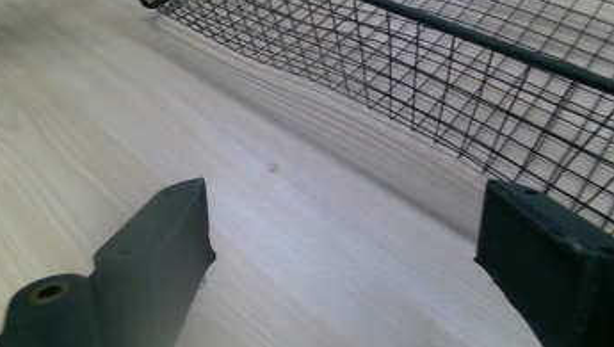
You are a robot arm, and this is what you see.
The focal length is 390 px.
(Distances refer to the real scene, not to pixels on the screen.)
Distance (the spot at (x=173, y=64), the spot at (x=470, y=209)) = 208 millimetres
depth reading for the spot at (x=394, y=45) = 238 millimetres
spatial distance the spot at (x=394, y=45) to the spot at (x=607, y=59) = 113 millimetres
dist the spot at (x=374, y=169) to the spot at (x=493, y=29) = 122 millimetres
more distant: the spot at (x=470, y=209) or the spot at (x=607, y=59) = the spot at (x=607, y=59)
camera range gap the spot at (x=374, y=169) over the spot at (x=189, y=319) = 26 millimetres
